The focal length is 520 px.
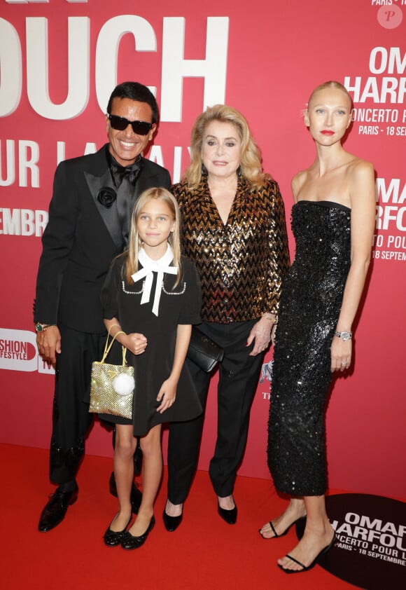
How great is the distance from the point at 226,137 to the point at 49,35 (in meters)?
1.47

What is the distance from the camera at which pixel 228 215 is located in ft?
8.76

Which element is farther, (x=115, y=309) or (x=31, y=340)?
(x=31, y=340)

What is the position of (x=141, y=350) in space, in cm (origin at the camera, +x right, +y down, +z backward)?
(-29, 26, -245)

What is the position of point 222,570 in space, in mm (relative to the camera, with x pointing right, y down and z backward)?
(100, 1382, -2629)

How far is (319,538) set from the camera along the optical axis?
271 cm

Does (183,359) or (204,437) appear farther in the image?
(204,437)

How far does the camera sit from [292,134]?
3123 millimetres

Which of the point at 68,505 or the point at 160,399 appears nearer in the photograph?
the point at 160,399

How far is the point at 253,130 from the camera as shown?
317 centimetres

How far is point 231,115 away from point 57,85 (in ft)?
4.31

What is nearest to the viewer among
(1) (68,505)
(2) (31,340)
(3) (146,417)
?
(3) (146,417)

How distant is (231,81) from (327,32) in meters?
0.60

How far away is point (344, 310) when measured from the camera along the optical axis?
2426 mm

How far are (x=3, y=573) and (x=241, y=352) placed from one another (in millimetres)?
1584

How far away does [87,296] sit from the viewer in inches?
108

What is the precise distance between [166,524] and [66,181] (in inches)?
75.9

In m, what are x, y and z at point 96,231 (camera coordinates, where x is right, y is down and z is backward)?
(-0.54, -0.32, -2.67)

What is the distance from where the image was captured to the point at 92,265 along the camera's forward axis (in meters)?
2.71

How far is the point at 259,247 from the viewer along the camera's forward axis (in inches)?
107

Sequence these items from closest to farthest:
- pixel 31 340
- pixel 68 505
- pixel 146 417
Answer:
1. pixel 146 417
2. pixel 68 505
3. pixel 31 340

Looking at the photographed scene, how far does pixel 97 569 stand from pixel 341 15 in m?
3.21

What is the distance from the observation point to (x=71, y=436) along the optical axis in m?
2.93
